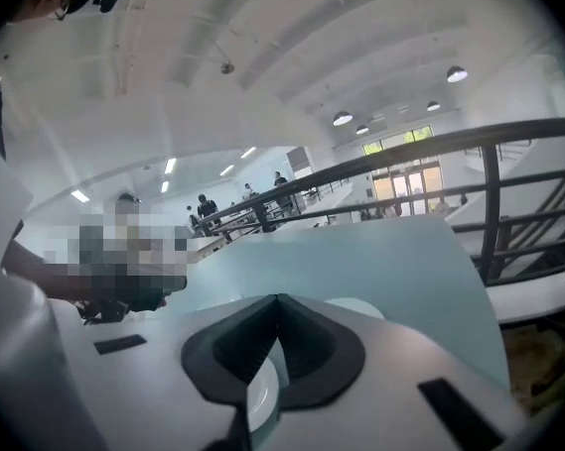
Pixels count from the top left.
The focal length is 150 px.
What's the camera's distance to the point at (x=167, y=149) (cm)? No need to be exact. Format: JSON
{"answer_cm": 197}
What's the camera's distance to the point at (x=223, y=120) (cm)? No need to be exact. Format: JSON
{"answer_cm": 265}
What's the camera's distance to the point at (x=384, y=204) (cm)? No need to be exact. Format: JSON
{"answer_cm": 65}
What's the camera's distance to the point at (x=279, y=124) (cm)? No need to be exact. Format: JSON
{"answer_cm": 382}
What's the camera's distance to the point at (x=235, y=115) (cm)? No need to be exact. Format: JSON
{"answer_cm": 283}
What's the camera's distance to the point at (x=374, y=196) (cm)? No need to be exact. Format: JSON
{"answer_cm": 628}
